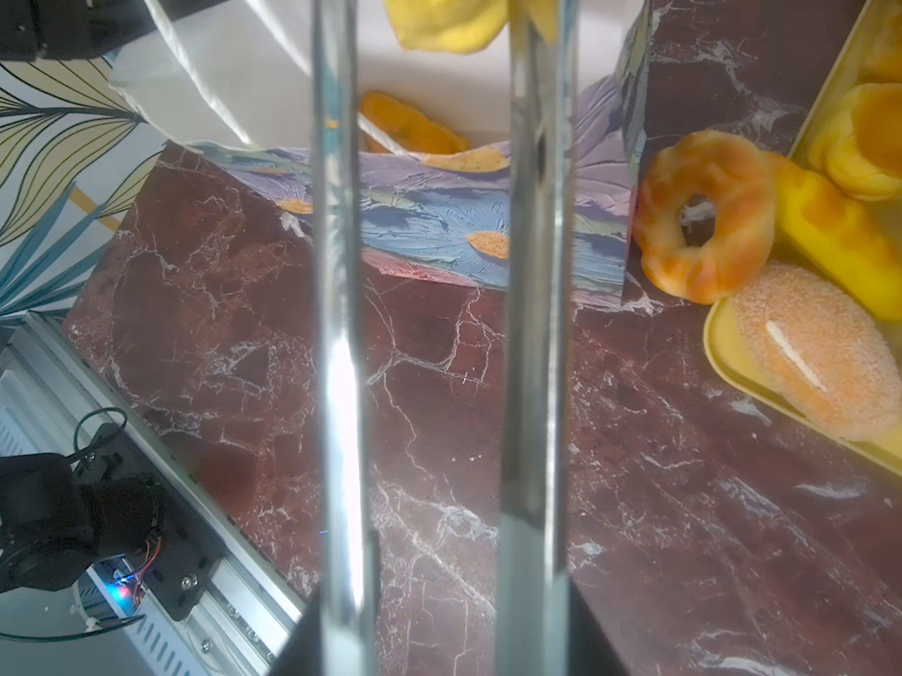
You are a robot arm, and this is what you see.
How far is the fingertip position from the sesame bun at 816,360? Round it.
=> From the fingertips, the distance to the sesame bun at 816,360 comes to 28 cm.
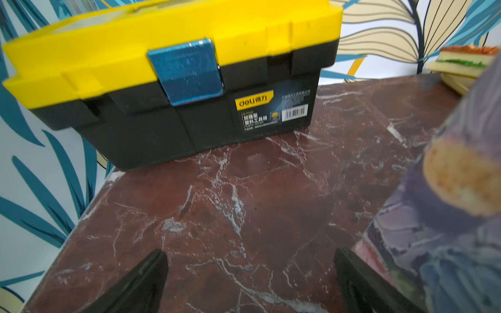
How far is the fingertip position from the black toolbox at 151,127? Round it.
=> From the fingertips, the distance to the black toolbox comes to 21 cm.
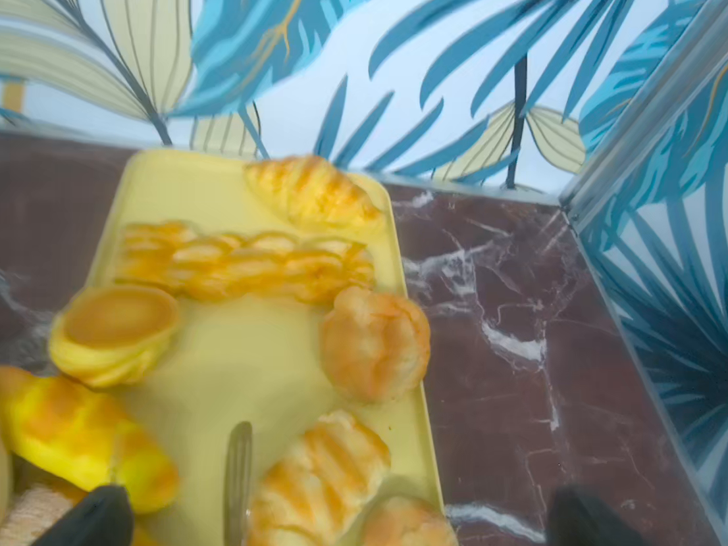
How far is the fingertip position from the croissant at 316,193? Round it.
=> From the fingertips, the distance to the croissant at 316,193 comes to 35 cm.
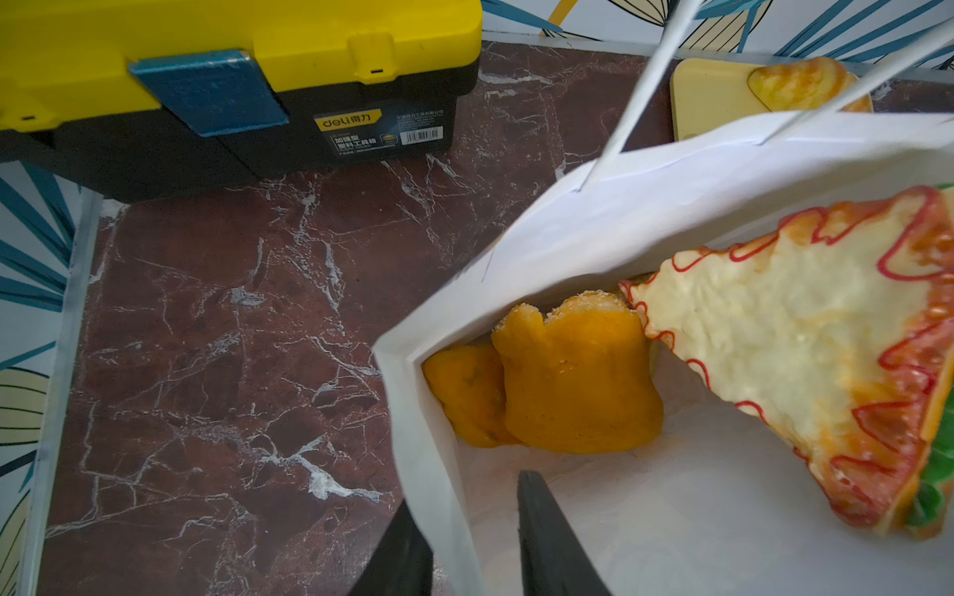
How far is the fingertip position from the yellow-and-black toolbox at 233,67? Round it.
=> From the fingertips, the distance to the yellow-and-black toolbox comes to 25 cm.
